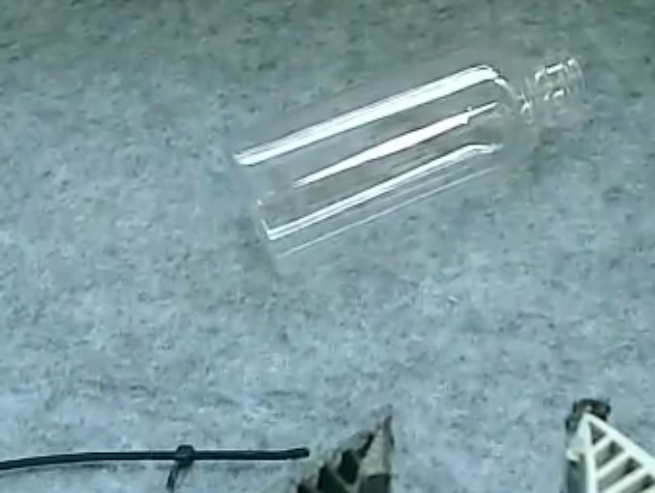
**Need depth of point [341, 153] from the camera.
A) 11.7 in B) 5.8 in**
A

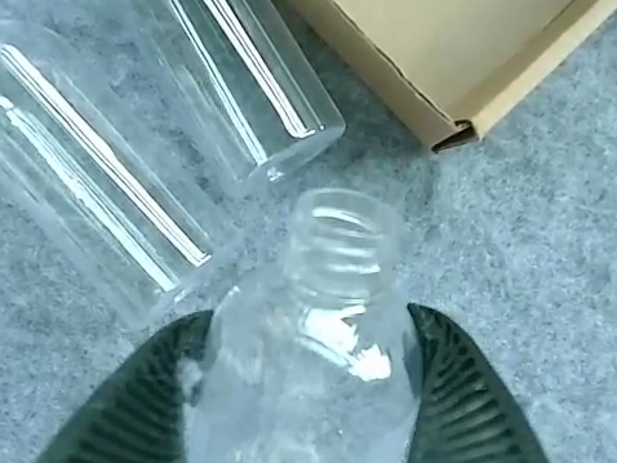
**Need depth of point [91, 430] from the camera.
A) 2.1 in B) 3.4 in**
B

